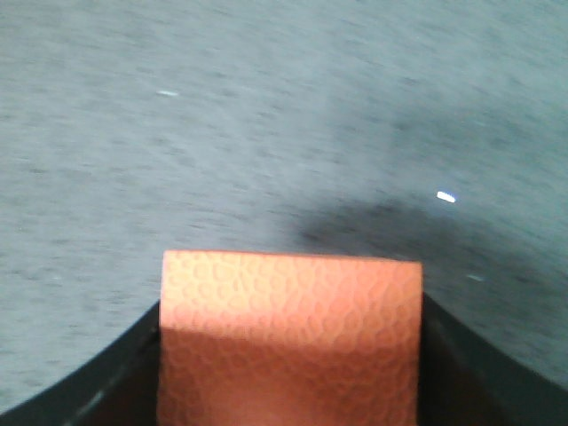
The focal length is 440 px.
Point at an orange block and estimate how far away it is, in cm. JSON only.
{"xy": [277, 339], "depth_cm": 9.4}
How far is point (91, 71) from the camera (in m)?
0.244
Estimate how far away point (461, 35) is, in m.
0.219
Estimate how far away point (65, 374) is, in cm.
21.9
